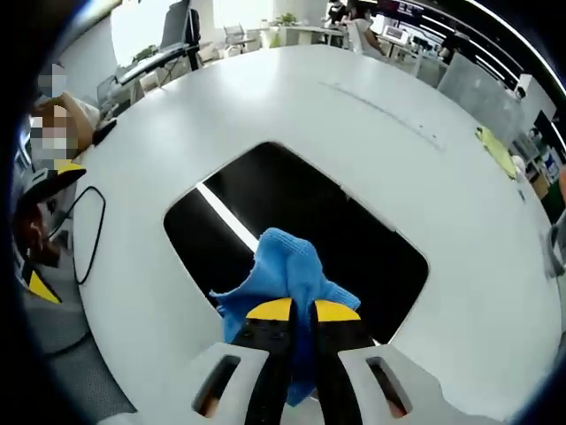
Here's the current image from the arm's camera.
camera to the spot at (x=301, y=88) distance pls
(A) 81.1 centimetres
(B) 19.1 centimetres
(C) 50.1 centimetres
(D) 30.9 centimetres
D

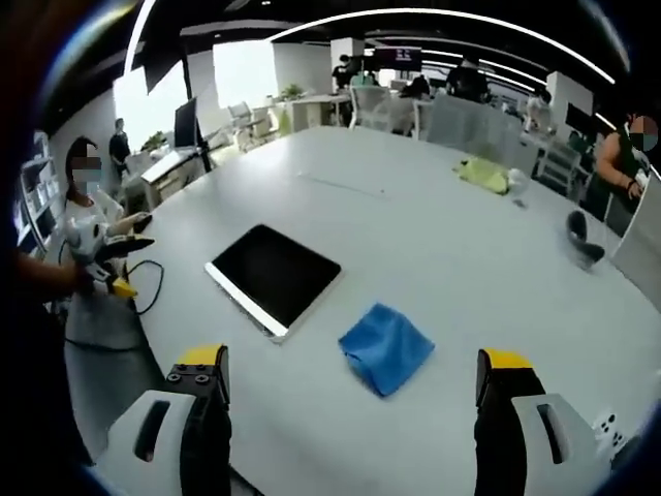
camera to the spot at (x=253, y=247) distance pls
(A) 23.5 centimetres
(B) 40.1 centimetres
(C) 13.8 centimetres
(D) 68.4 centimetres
B

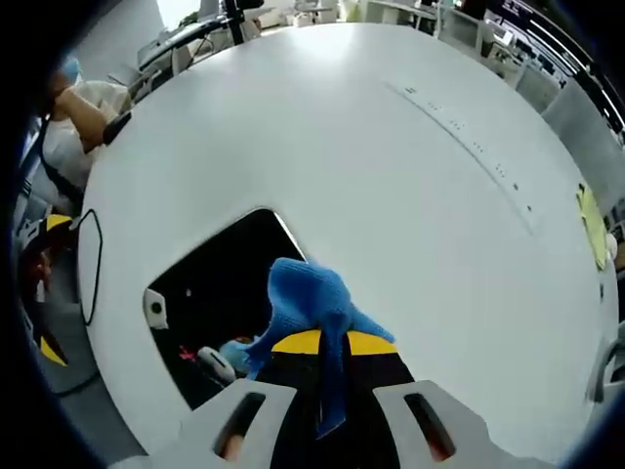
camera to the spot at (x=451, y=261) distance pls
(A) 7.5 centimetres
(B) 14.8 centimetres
B

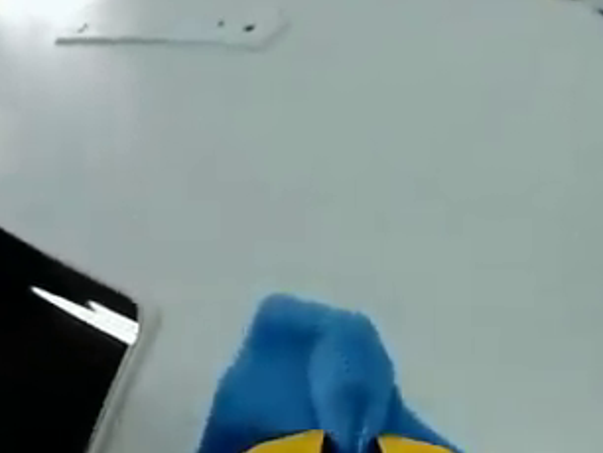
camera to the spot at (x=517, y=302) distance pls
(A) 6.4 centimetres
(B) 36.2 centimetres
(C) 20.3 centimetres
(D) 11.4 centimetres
C

